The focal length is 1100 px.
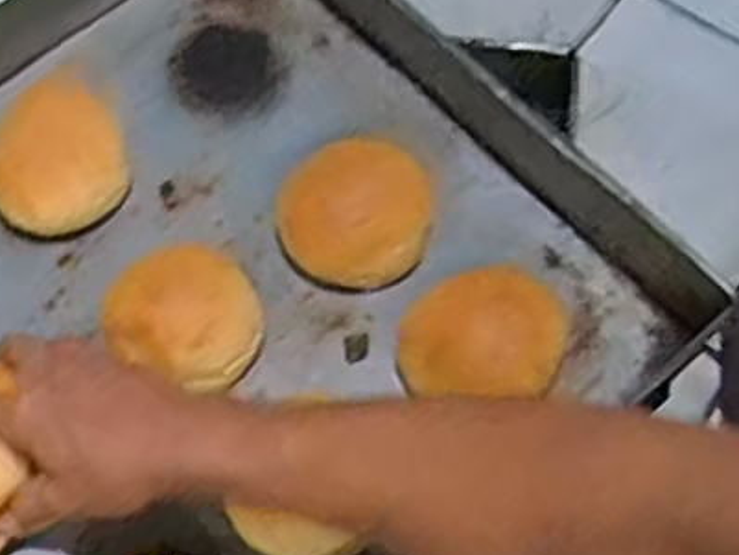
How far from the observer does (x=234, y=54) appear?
0.756 metres

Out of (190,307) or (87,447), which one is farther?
(190,307)

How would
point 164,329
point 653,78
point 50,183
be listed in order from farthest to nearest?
point 653,78
point 50,183
point 164,329

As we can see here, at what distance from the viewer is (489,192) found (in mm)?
696

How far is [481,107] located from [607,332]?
0.156 m

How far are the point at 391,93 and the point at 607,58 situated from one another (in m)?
0.522

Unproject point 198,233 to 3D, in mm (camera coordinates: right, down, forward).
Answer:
(-107, -27, 687)

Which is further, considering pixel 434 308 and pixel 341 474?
pixel 434 308

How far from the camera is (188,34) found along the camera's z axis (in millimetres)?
761

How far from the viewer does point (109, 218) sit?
2.268 feet

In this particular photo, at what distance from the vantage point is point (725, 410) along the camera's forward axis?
933 mm

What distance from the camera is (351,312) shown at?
653 millimetres

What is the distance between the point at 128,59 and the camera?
746 mm

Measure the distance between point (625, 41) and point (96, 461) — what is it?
33.00 inches

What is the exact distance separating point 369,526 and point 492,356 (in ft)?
0.635

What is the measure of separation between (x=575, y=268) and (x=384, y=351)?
126mm

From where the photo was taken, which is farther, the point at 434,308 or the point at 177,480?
the point at 434,308

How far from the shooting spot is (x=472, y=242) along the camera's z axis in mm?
695

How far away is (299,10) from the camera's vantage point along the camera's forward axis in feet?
2.496

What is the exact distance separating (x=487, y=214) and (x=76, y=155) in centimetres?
25.8

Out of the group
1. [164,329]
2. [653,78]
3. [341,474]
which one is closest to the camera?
[341,474]

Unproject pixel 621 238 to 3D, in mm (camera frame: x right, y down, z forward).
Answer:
(146, -21, 648)

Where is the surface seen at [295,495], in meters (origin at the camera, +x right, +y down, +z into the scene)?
(-0.030, 0.090, 0.448)
